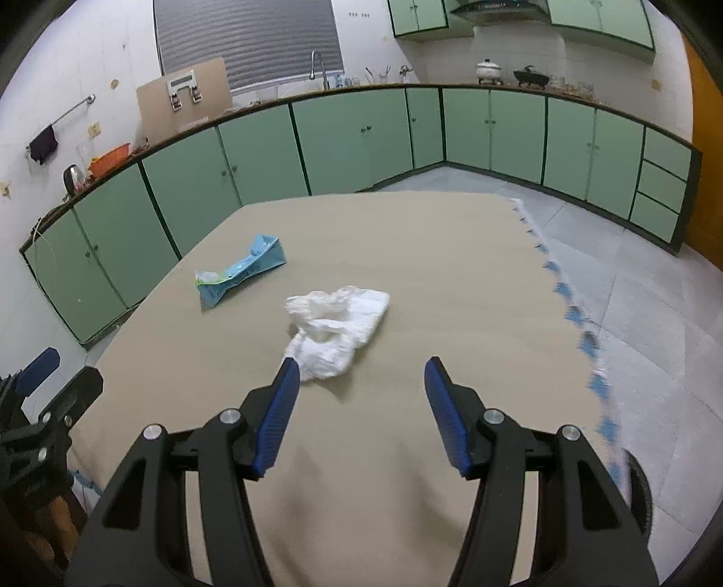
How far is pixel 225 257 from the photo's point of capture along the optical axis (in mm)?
385

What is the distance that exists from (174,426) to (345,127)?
5.857 feet

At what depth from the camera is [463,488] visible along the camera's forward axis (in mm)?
128

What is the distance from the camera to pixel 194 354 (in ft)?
0.791

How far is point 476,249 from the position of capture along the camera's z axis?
0.304 m

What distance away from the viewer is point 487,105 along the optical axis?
157.5 cm

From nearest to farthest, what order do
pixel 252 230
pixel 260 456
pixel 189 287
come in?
pixel 260 456 < pixel 189 287 < pixel 252 230

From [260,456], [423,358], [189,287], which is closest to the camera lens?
[260,456]

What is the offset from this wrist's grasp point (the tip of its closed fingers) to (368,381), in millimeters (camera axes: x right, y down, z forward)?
(3, 27, 70)

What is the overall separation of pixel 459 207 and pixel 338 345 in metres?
0.309

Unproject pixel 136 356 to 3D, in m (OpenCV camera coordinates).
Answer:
(-0.277, 0.074, 0.247)

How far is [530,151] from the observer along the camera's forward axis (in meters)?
1.537

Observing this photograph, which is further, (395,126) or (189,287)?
(395,126)

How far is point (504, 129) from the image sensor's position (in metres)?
1.596

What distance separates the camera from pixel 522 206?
37.1 cm

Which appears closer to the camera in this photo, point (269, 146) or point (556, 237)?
point (556, 237)

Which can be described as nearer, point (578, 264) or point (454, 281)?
point (454, 281)

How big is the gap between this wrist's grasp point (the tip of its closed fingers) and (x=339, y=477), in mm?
80

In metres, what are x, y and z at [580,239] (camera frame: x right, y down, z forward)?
(1.178, -0.307, 1.146)

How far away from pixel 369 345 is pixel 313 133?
1593mm

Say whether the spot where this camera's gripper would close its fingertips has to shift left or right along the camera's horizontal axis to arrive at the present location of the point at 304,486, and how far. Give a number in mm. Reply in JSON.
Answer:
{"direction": "left", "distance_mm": 39}

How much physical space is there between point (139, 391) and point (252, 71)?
6.918ft

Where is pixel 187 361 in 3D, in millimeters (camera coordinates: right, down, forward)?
(-179, 66, 235)

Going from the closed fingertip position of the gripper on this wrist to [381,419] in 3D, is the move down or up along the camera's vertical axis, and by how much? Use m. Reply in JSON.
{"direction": "down", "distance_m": 0.047}

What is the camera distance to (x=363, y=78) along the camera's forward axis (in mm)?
1854

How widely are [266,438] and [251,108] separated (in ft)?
5.205

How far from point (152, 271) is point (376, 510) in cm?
159.9
